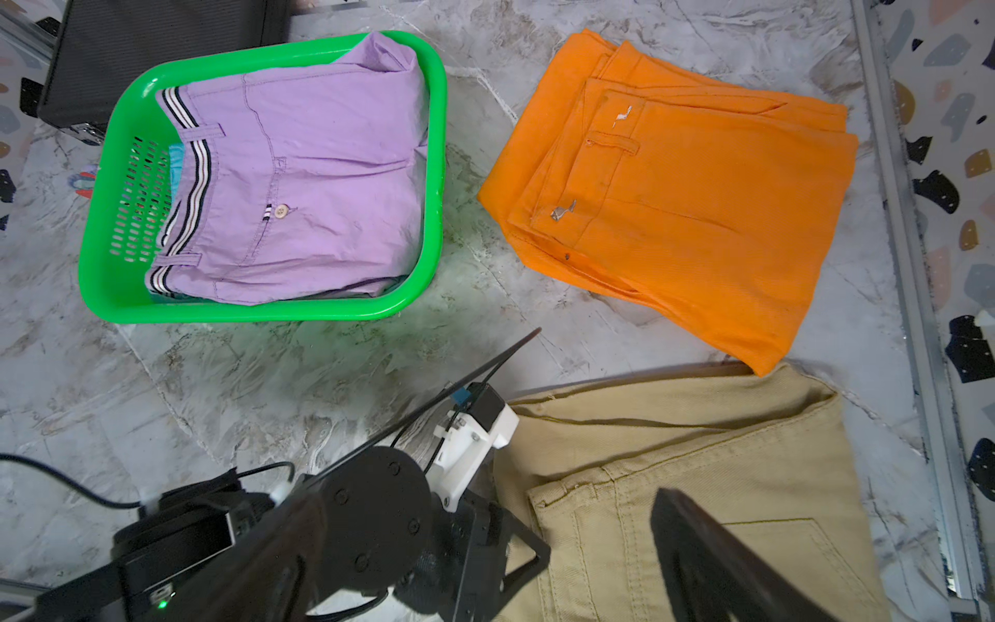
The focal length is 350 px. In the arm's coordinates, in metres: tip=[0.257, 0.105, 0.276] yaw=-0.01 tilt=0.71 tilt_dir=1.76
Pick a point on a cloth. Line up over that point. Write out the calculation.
Cloth: at (665, 186)
Going straight down, the gripper lands at: (537, 428)
Offset right in the picture ≈ 0.130 m
Offset up in the picture ≈ 0.215 m
Picture right, in the arm's axes = (cos(yaw), sin(yaw)) = (cos(-0.01), sin(-0.01)) = (1.000, -0.010)
Picture up, in the arm's axes = (-sin(yaw), cos(yaw)) = (0.010, 1.000)
Move = offset right × picture right + offset up × picture up = 0.130 × (1.000, -0.010) + 0.215 × (0.010, 1.000) = (0.132, 0.214) m
New position = tip + move = (0.257, 0.105) + (0.132, 0.214) = (0.389, 0.319) m
Length of the move = √(0.132² + 0.214²) = 0.251 m
Already lined up (within 0.02 m)? 0.251 ≥ 0.02, so no
